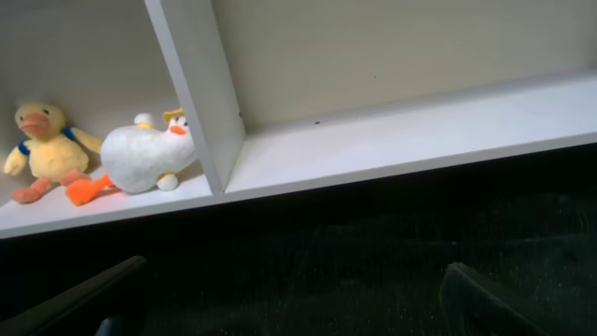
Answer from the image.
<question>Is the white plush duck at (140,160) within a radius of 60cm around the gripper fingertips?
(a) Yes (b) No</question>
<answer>a</answer>
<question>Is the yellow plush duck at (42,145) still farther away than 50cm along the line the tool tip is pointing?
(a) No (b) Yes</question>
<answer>a</answer>
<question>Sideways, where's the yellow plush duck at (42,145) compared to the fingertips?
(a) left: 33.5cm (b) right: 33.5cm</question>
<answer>a</answer>
